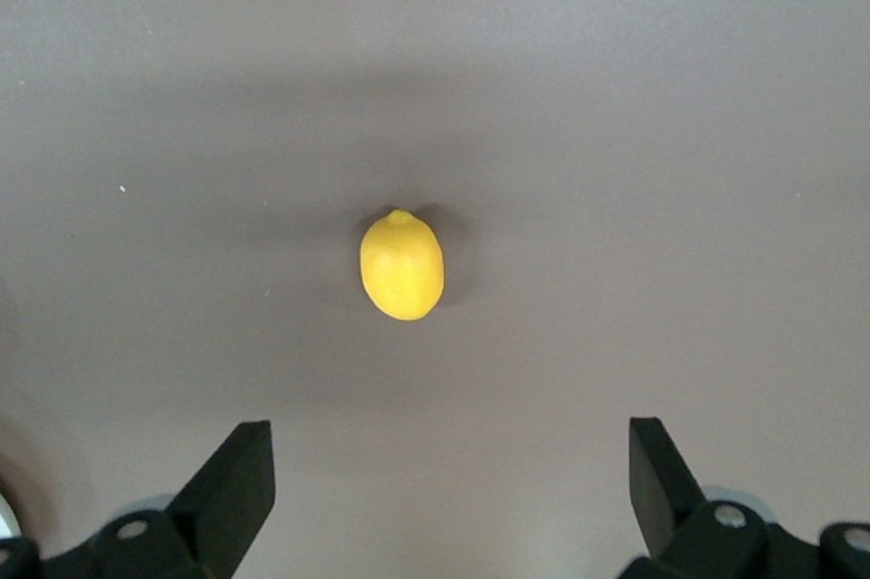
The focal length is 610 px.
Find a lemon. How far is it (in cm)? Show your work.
Location: (402, 269)
Opposite edges: (401, 209), (401, 319)
Apparent size = 319 − 209 = 110 px
Real size ≈ 8.6 cm
Distance from the camera = focal length × real size ÷ apparent size = 610 × 8.6 ÷ 110 = 47.7 cm
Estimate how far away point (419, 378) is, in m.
0.55
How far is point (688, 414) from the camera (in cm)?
56.2
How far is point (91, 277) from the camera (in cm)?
52.0
